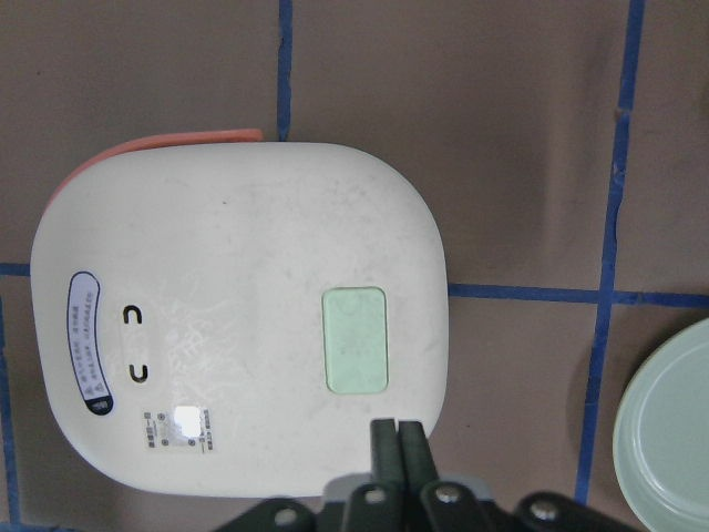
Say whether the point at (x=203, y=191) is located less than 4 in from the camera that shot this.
no

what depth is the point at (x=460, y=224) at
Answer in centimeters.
38.1 cm

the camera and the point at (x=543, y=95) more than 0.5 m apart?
no

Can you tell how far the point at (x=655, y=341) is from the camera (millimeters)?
383 mm

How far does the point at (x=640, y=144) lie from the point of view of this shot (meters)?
0.361 m

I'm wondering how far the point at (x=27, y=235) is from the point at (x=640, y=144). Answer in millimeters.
472 mm

